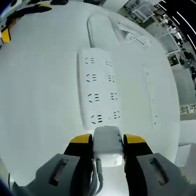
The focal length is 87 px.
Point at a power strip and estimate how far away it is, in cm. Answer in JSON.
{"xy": [99, 94], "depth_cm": 18.2}
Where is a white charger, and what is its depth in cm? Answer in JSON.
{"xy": [107, 145], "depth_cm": 8.1}
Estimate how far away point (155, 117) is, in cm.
33.9
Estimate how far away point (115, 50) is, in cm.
27.6
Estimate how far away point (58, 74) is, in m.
0.170
